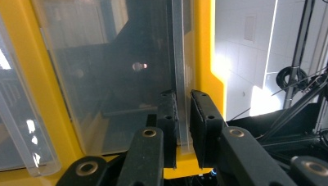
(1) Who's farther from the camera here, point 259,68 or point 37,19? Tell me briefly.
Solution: Depth comparison of point 259,68 and point 37,19: the farther is point 259,68.
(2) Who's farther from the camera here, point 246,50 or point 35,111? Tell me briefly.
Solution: Depth comparison of point 246,50 and point 35,111: the farther is point 246,50.
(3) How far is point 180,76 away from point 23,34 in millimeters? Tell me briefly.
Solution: Point 180,76 and point 23,34 are 81 millimeters apart.
